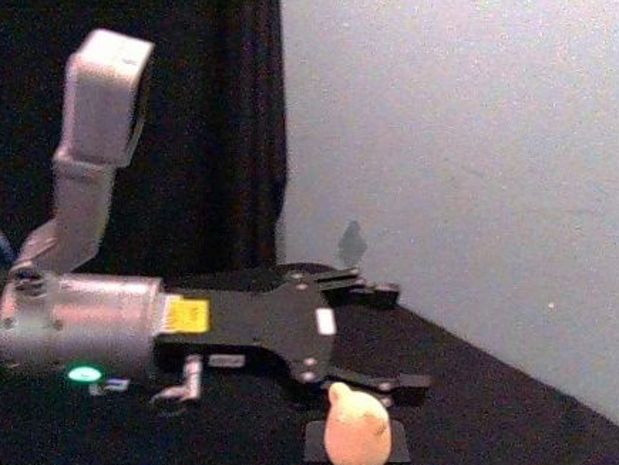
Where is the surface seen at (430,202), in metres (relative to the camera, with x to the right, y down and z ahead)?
(0.140, -0.034, 0.646)

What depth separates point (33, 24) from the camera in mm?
798

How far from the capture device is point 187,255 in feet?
3.161

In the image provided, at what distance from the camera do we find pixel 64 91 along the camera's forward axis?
0.831 meters

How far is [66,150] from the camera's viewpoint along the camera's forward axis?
22.5 centimetres

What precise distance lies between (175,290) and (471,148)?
1.239ft

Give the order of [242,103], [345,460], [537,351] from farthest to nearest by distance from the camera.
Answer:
[242,103]
[537,351]
[345,460]

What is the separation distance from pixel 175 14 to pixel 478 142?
53.9cm

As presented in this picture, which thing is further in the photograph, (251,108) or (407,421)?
(251,108)

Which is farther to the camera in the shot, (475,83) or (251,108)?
(251,108)

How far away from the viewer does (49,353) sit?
28.1 cm

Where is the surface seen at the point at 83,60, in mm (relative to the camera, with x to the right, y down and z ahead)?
(-81, -62, 207)

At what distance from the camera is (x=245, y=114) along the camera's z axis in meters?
0.905

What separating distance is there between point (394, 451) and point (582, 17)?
1.466ft

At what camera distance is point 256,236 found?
3.150ft

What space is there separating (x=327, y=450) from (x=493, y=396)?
15.80 inches

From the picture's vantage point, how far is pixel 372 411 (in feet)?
0.440

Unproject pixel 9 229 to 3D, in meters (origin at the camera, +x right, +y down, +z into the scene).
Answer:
(-0.441, -0.004, 0.836)

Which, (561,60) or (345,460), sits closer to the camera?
(345,460)

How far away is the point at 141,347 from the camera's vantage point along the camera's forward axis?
29.0 centimetres

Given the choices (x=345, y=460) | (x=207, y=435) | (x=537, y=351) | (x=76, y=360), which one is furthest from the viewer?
(x=537, y=351)

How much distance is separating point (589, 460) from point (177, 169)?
726 mm

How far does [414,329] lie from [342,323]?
0.084 meters
